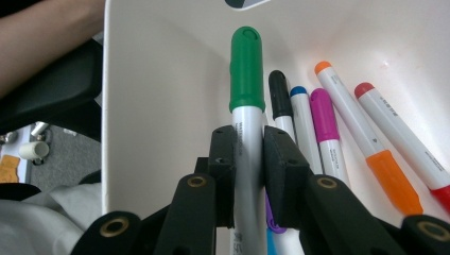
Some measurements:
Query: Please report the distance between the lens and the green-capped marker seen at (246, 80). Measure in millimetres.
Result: 105
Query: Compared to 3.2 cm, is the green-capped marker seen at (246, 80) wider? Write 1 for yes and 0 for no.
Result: 0
